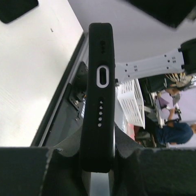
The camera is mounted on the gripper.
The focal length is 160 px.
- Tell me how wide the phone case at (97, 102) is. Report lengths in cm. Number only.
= 1.2
